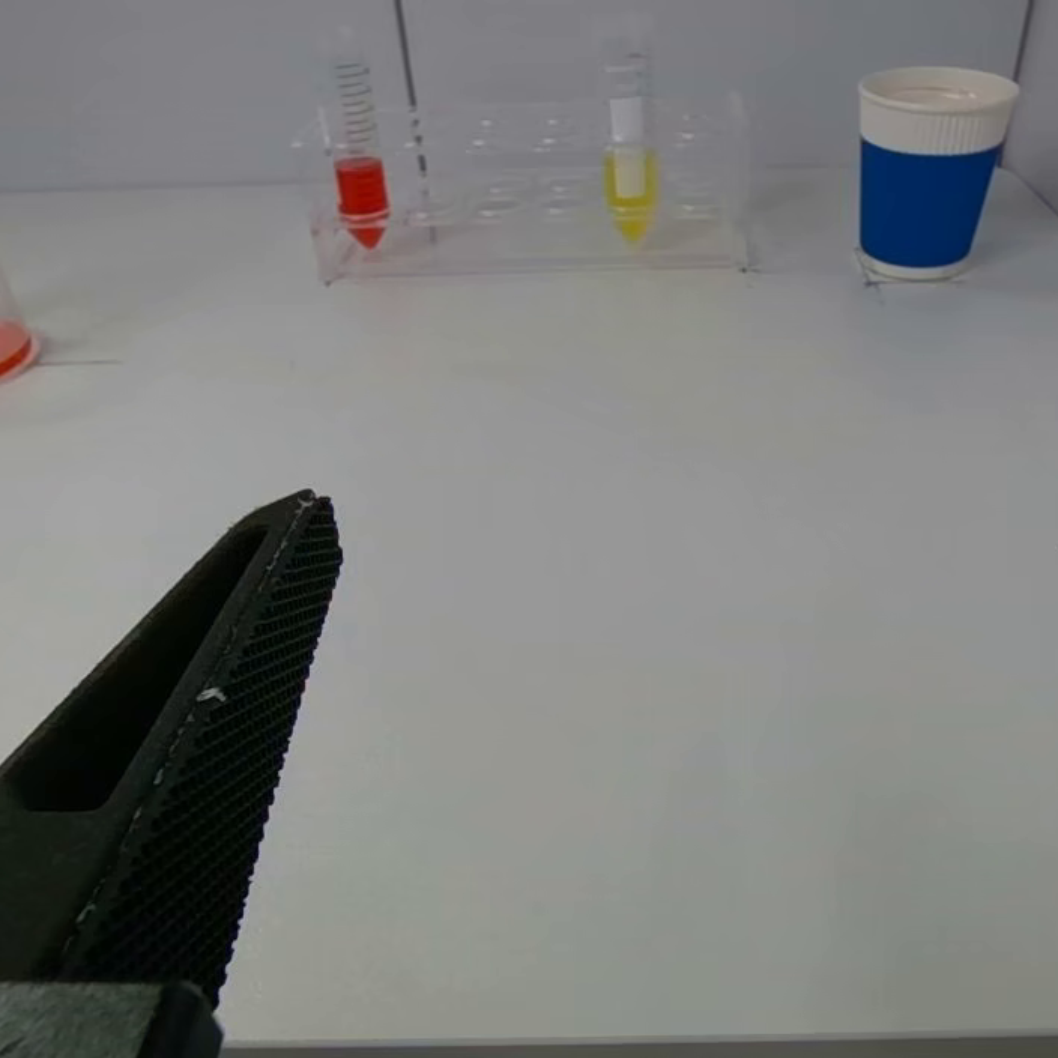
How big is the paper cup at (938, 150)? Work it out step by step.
Actual size ≈ 10.9 cm
Opposite edges: (938, 68), (938, 277)
Size in pixels = 277 - 68 = 209 px
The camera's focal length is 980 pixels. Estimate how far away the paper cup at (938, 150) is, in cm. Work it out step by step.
Depth = focal length · actual size / size in pixels = 980 · 10.9 / 209 = 51.1 cm
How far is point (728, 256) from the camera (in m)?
0.541
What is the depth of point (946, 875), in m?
0.244
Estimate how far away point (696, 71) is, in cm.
63.6
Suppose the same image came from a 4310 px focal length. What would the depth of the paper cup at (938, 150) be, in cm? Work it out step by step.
Depth = focal length · actual size / size in pixels = 4310 · 10.9 / 209 = 224.8 cm
